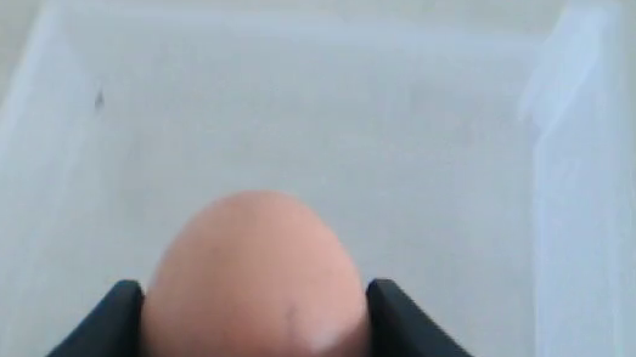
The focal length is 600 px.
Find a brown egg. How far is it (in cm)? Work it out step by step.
Pixel: (255, 338)
Endpoints: (141, 336), (369, 336)
Size in the image = 369 − 141 = 228 px
Actual size ≈ 3.8 cm
Distance from the camera = focal length × actual size ÷ size in the image = 600 × 3.8 ÷ 228 = 10.0 cm
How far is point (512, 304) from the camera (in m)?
0.272
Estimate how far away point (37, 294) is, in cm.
28.7
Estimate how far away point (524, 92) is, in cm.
32.5
